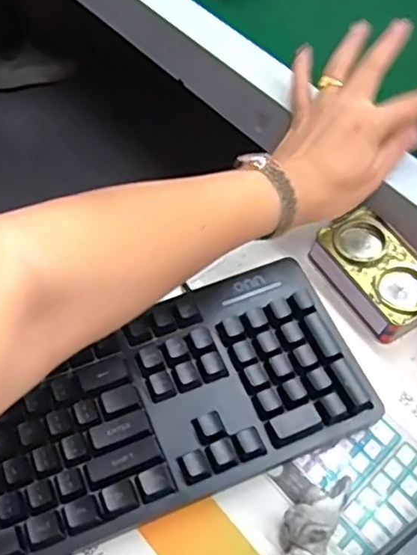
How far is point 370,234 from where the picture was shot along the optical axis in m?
0.48

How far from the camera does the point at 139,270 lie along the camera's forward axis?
322mm

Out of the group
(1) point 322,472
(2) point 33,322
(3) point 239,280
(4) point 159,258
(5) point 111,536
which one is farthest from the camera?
(3) point 239,280

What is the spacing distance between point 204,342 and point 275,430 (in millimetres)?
75

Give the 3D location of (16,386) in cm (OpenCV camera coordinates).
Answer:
(-9.3, 5.3, 28.0)

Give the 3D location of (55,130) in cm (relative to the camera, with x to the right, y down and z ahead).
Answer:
(-46.4, -44.6, 175.0)

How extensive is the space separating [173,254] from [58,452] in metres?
0.15

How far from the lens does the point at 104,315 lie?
1.057 feet

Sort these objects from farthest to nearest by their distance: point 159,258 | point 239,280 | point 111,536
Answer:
1. point 239,280
2. point 111,536
3. point 159,258

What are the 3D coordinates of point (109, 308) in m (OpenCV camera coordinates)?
(-0.055, 0.017, 0.322)

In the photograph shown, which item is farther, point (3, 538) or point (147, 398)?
point (147, 398)

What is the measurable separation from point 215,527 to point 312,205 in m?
0.23

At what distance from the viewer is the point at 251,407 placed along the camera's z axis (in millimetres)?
407

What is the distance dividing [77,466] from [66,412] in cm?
3.5

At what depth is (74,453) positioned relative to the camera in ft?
1.22

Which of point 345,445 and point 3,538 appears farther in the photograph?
point 345,445

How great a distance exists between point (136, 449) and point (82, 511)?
0.05 m

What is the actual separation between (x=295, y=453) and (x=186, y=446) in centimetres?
7.3

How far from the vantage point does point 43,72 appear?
1.60 meters

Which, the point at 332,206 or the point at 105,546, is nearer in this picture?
the point at 105,546

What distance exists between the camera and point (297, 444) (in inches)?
15.68

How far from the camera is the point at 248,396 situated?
409mm

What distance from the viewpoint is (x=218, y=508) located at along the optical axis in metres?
0.39
